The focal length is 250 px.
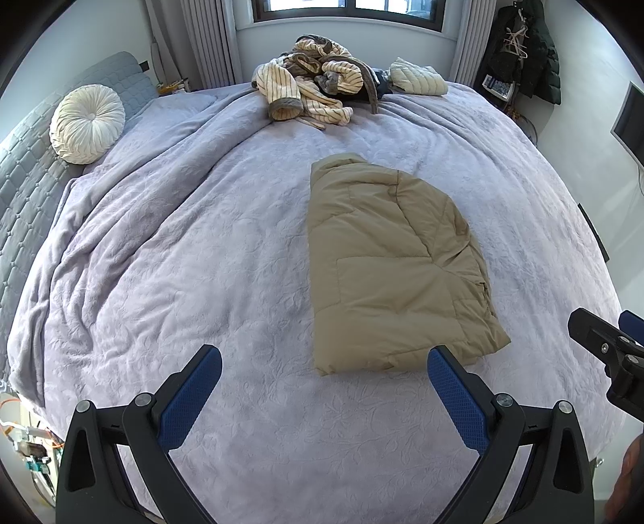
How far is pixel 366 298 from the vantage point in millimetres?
288

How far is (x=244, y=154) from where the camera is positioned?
60.6 centimetres

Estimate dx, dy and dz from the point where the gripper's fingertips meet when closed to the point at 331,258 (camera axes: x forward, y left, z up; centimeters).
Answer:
(18.8, -0.9, 5.6)

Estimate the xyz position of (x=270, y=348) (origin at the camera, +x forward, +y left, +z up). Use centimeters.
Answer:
(35.5, 8.0, -10.9)

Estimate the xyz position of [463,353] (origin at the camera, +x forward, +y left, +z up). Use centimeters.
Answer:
(25.6, -16.8, -9.5)

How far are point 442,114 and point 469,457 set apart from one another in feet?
3.37

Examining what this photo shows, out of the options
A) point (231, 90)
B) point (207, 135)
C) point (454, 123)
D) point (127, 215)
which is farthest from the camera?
point (231, 90)

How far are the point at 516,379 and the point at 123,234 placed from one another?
2.749ft

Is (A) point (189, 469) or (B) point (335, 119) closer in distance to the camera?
(A) point (189, 469)

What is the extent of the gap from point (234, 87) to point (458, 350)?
58.39 inches

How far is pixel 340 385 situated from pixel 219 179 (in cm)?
54.3

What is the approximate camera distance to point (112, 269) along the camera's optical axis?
406 millimetres

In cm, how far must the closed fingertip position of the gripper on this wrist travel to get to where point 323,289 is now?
18.2

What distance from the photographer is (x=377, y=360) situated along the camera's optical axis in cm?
26.0

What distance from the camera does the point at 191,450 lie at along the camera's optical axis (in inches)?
10.55

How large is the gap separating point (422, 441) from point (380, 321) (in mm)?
195

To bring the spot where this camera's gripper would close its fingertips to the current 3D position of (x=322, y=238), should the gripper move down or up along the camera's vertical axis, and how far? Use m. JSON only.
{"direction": "up", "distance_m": 0.084}

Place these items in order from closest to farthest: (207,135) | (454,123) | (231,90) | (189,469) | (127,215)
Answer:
(189,469) → (127,215) → (207,135) → (454,123) → (231,90)

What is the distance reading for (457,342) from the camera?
0.852 ft

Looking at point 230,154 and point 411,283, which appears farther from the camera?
point 230,154

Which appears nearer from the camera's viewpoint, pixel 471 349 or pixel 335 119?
pixel 471 349

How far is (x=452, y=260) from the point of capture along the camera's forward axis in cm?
32.2

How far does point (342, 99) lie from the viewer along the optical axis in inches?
27.84

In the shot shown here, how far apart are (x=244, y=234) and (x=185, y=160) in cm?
28.9

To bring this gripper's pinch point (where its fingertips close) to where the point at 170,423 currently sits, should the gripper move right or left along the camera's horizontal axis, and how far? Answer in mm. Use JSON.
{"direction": "left", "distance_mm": 51}

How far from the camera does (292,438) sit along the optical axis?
28.7cm

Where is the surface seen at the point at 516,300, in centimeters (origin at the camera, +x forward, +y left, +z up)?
(37.8, -37.2, -4.9)
